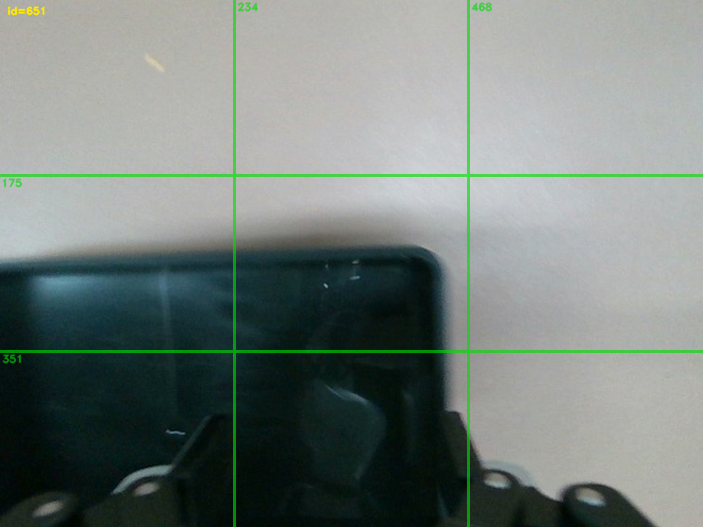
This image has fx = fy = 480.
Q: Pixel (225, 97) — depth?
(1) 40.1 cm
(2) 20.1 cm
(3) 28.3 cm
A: (3) 28.3 cm
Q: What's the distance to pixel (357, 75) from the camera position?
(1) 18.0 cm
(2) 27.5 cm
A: (2) 27.5 cm
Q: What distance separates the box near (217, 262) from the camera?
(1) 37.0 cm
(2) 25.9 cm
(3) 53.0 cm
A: (2) 25.9 cm
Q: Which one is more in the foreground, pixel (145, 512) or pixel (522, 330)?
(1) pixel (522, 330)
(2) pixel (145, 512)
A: (2) pixel (145, 512)
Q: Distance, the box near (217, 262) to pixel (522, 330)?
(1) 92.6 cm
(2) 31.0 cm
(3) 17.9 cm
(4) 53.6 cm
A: (3) 17.9 cm
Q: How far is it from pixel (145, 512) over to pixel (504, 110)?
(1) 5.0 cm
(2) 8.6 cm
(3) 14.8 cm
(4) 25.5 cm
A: (4) 25.5 cm
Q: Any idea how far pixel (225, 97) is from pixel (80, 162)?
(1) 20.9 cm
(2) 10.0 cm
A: (2) 10.0 cm
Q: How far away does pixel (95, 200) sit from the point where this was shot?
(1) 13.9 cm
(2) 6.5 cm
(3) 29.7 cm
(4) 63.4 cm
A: (3) 29.7 cm
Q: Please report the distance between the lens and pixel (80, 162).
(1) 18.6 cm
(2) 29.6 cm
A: (2) 29.6 cm
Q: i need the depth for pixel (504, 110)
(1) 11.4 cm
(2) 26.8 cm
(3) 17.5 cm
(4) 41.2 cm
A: (2) 26.8 cm
